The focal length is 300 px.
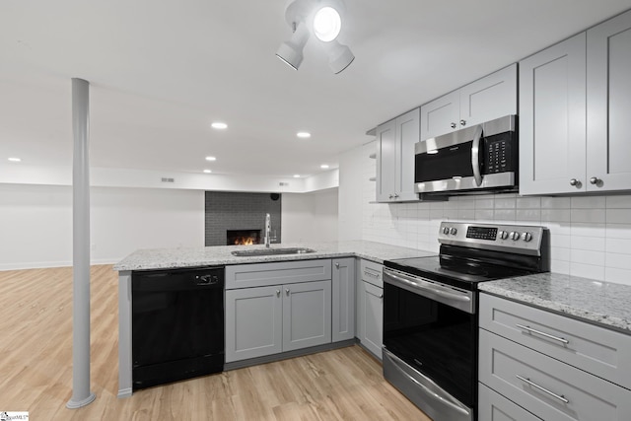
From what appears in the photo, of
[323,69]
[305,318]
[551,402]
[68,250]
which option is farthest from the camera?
[68,250]

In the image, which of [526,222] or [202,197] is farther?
[202,197]

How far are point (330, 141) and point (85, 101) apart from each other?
2.62m

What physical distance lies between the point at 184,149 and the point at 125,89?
7.55 ft

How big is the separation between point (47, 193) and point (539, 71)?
8566mm

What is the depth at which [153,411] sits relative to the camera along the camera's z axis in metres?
1.94

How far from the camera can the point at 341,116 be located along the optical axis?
2.93 meters

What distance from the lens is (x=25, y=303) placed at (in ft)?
13.6

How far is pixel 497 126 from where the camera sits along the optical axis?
1.91 m

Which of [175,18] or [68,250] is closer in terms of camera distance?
[175,18]

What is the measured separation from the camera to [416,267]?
206 cm

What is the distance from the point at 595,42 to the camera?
147cm

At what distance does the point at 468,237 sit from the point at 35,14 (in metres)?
2.93

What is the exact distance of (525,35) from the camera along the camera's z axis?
1.57 m

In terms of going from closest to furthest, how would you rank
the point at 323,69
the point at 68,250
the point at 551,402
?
the point at 551,402, the point at 323,69, the point at 68,250

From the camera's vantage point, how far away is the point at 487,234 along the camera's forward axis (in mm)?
2199

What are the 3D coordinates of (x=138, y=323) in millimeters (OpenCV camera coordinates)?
(-1251, 801, 2115)

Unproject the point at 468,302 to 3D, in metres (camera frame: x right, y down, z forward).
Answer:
(0.85, 0.51, 1.65)

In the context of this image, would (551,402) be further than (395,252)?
No

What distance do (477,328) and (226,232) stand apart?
7.14 m

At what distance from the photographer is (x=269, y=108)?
2.74 meters

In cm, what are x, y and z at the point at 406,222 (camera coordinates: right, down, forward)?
(98, 13, 323)

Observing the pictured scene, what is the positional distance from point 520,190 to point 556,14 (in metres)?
0.90
